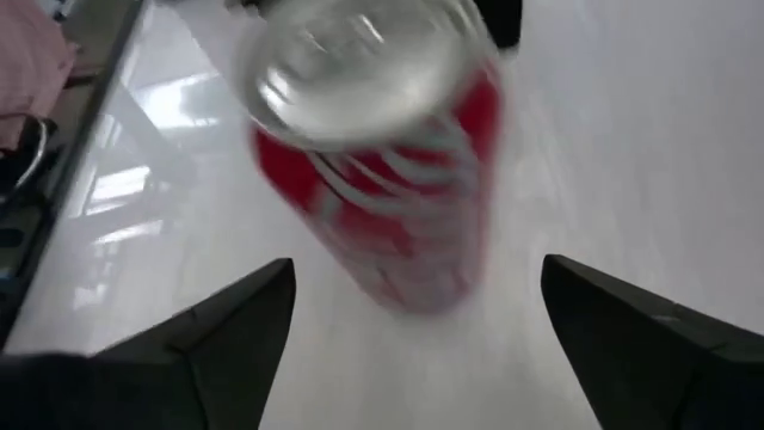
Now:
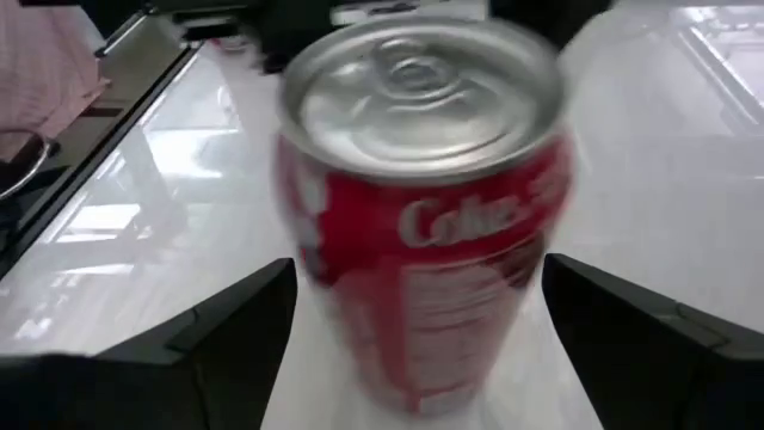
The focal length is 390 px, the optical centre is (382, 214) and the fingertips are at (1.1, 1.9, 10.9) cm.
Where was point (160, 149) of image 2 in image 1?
[151, 107]
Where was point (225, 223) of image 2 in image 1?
[232, 170]
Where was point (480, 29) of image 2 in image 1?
out of view
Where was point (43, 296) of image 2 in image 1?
[90, 267]
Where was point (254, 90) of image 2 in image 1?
[221, 28]
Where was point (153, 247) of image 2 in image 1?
[173, 203]
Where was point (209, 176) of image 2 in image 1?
[205, 124]
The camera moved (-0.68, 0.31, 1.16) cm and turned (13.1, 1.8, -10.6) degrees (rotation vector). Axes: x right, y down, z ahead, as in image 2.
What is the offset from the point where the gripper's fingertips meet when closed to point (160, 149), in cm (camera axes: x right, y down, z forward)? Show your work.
Match in image 1: (151, 107)
Lens distortion: small
Corrected for the turn = (151, 107) rotated by (-13.1, -1.8, 10.6) degrees = (161, 157)
Shift in y = 157 − 149 = 8 px, too small to triangulate
Estimated depth ≈ 27.5 cm
Right of the camera = (x − centre x) × depth / focal length = (160 − 382) × 27.5 / 390 = -15.7 cm
Down from the camera = (y − centre y) × depth / focal length = (149 − 214) × 27.5 / 390 = -4.6 cm
Offset = (right, down, depth) − fingertips = (-15.7, -4.6, 27.5) − (1.1, 1.9, 10.9) = (-16.8, -6.5, 16.6) cm
Would the fingertips close on that exact spot? no
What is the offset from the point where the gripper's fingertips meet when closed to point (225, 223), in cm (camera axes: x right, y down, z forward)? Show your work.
Match in image 1: (232, 170)
Lens distortion: small
Corrected for the turn = (232, 170) rotated by (-13.1, -1.8, 10.6) degrees = (221, 231)
Shift in y = 231 − 223 = 8 px, too small to triangulate
Estimated depth ≈ 22.3 cm
Right of the camera = (x − centre x) × depth / focal length = (225 − 382) × 22.3 / 390 = -9.0 cm
Down from the camera = (y − centre y) × depth / focal length = (223 − 214) × 22.3 / 390 = 0.5 cm
Offset = (right, down, depth) − fingertips = (-9.0, 0.5, 22.3) − (1.1, 1.9, 10.9) = (-10.1, -1.4, 11.4) cm
Would the fingertips close on that exact spot? no
